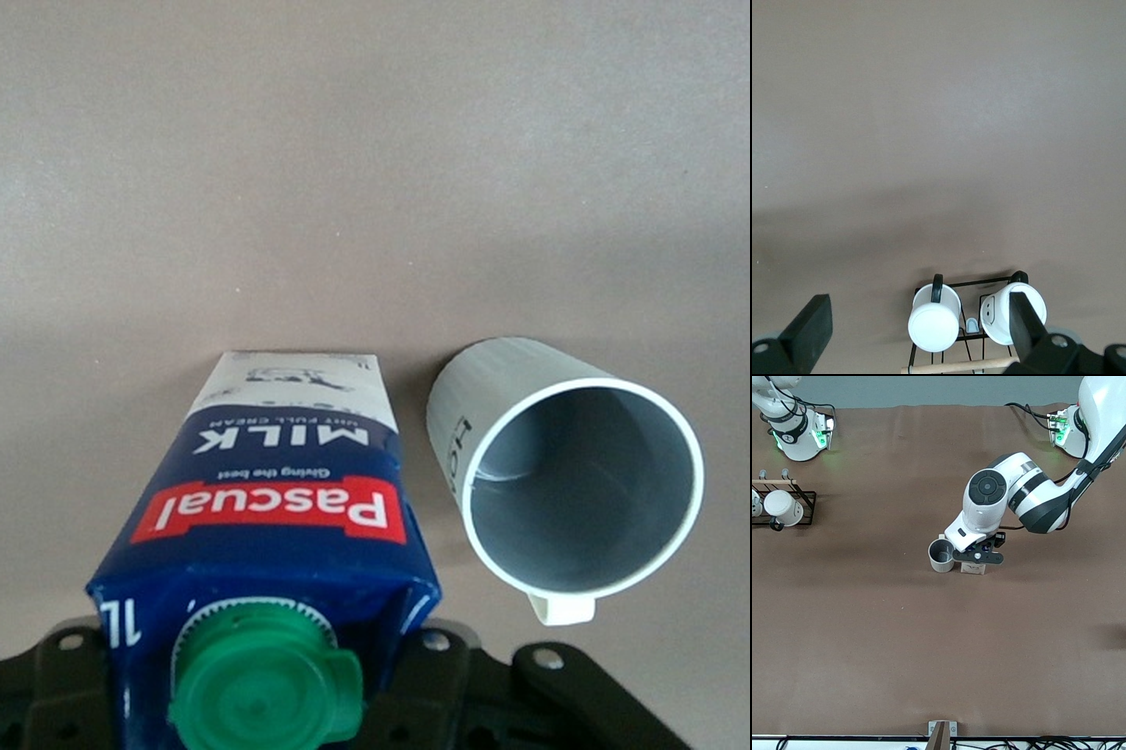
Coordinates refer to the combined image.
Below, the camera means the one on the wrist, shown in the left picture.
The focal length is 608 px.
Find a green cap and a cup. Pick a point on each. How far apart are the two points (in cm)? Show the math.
Green cap: pixel (263, 694), depth: about 10.2 cm
Cup: pixel (576, 479), depth: about 27.9 cm
Offset in the image plane: about 13.1 cm
Depth offset = 27.9 - 10.2 = 17.7 cm
Straight-line distance = sqrt(offset in the image plane^2 + depth offset^2) = sqrt(13.1^2 + 17.7^2) = 22.0 cm
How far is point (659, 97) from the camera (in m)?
0.263
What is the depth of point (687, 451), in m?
0.202
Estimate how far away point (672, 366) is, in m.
0.292
